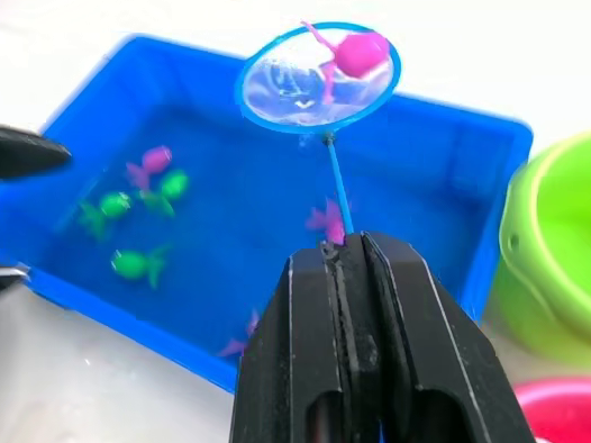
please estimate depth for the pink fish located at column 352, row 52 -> 206 mm
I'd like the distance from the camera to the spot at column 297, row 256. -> 79 mm
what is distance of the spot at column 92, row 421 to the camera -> 265 mm
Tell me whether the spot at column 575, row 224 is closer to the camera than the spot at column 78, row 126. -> yes
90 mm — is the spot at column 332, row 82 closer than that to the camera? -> no
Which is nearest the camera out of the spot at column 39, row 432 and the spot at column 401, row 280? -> the spot at column 401, row 280
